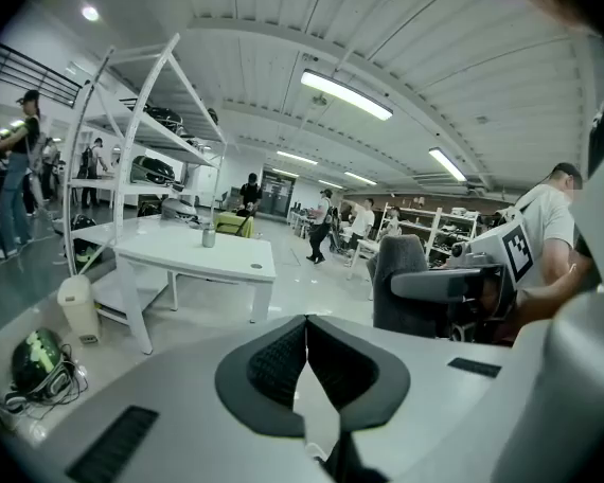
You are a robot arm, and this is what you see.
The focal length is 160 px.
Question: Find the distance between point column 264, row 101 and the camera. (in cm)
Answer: ~236.8 cm

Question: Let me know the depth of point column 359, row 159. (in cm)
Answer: ~414.5 cm

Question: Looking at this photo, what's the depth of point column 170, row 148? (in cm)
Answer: ~127.7 cm

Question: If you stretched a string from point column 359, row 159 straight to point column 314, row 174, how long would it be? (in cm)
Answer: ~150.5 cm

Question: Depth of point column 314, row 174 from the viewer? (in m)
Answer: ~4.933 m

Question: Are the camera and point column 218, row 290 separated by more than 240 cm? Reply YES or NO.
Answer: NO

